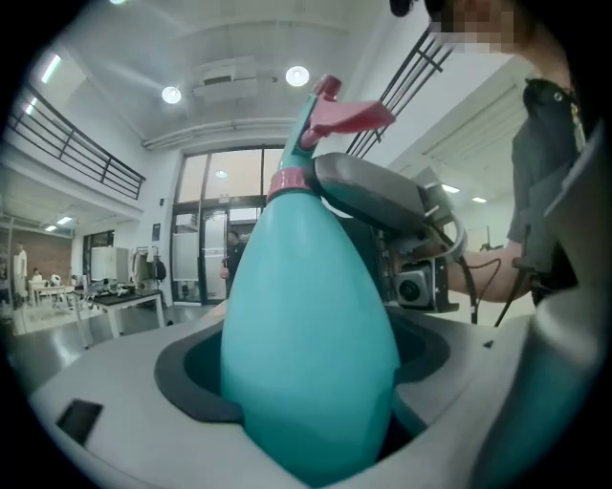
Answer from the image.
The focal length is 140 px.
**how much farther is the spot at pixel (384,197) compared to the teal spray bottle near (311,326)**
3.1 cm

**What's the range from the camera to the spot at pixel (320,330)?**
4.7 cm

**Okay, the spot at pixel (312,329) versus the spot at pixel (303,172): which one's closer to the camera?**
the spot at pixel (312,329)

